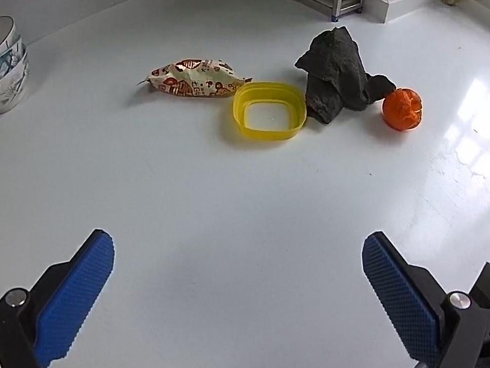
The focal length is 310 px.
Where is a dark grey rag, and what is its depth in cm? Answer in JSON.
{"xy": [335, 74], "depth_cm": 29.7}
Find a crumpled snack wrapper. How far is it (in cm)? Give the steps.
Pixel: (196, 78)
Edge pixels: (198, 59), (198, 97)
Size in pixels = 97 - 59 = 38 px
Physical size ≈ 4.2 cm
Depth = focal length * physical size / size in pixels = 310 * 4.2 / 38 = 34.3 cm
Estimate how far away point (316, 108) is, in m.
0.30
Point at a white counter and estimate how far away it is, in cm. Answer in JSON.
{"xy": [188, 211], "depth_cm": 25.1}
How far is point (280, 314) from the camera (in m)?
0.20
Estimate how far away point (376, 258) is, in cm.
9.8
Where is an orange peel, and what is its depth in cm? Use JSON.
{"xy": [402, 108], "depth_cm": 27.9}
